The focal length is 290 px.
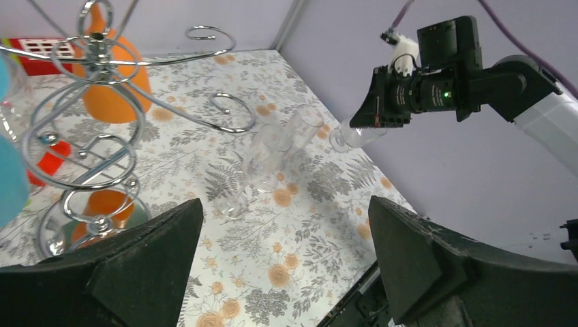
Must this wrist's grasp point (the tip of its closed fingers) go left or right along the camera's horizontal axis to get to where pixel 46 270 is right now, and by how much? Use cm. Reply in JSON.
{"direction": "left", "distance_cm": 4.8}

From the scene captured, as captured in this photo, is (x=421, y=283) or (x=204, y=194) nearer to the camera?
(x=421, y=283)

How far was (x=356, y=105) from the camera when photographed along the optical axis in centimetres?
90.6

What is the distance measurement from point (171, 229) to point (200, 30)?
2.579 ft

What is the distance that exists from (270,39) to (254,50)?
6.8 cm

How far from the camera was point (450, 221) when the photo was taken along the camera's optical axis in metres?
0.82

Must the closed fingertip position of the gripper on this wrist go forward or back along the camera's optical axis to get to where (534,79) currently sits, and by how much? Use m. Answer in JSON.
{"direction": "forward", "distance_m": 0.181}

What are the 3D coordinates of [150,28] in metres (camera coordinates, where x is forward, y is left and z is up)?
(0.678, 0.326, 0.322)

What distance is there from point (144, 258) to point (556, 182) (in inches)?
32.81

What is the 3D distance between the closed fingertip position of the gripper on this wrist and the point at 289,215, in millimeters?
486

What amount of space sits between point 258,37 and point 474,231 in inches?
33.62

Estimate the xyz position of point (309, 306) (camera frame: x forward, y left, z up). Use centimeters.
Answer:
(53.1, -3.5, -25.5)

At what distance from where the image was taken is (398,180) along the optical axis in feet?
2.87

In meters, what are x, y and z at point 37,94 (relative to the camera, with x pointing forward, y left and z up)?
(0.523, 0.457, 0.131)

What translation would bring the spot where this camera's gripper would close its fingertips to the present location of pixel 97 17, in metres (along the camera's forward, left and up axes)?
(0.143, 0.193, 0.170)

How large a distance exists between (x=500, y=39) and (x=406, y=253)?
73.1 centimetres

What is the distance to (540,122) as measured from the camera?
34.3cm

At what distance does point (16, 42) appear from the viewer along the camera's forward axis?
52.8cm

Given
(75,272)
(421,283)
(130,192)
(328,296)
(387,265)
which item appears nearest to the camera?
(75,272)

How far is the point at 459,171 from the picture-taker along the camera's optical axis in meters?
0.76

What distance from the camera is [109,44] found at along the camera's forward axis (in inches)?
9.03

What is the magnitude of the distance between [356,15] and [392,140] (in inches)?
14.55

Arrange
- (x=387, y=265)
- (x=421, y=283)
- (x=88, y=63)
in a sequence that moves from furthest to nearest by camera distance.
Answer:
(x=88, y=63)
(x=387, y=265)
(x=421, y=283)

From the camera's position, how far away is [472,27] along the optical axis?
1.172 ft

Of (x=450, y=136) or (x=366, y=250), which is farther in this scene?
(x=450, y=136)

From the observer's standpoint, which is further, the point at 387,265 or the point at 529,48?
the point at 529,48

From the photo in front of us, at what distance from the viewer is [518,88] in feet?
1.09
